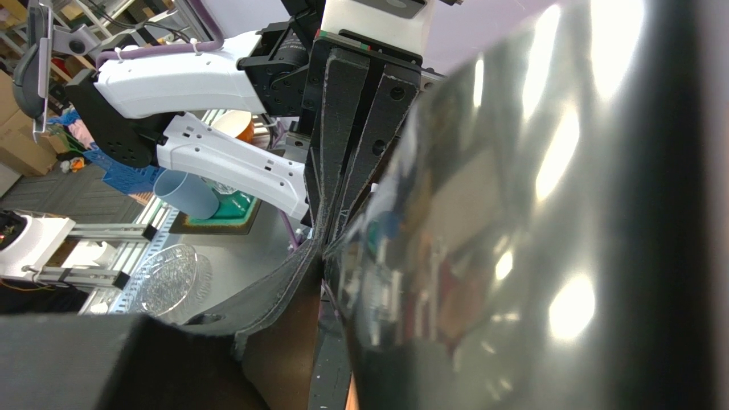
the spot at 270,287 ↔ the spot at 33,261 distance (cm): 100.7
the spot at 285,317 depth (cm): 7.0
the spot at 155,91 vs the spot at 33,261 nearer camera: spot at 155,91
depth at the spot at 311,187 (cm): 25.4
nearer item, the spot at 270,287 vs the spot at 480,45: spot at 270,287
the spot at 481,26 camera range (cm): 57.5
